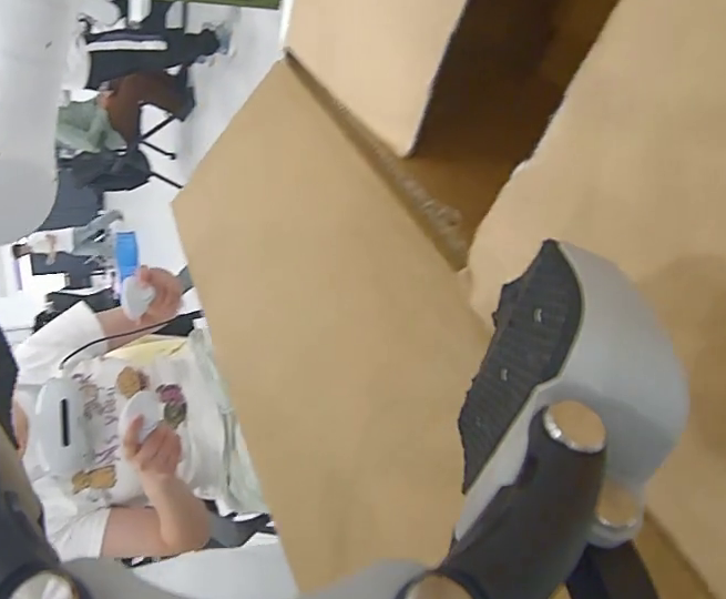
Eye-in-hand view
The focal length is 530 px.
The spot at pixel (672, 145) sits 12.7 cm from the camera.
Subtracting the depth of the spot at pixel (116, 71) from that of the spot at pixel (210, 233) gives -188.2 cm.
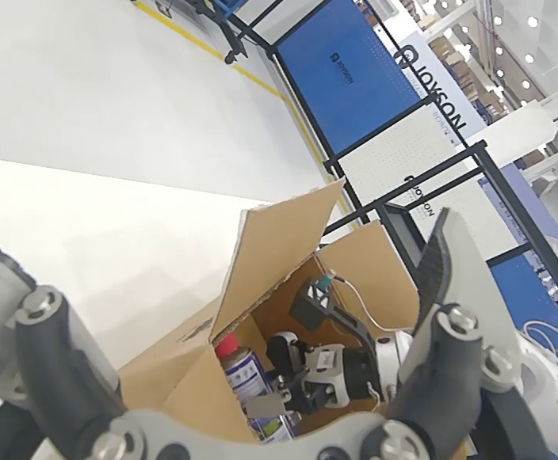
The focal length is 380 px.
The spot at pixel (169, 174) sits 173.7 cm from the camera.
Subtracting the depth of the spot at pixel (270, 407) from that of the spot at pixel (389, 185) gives 288.5 cm.
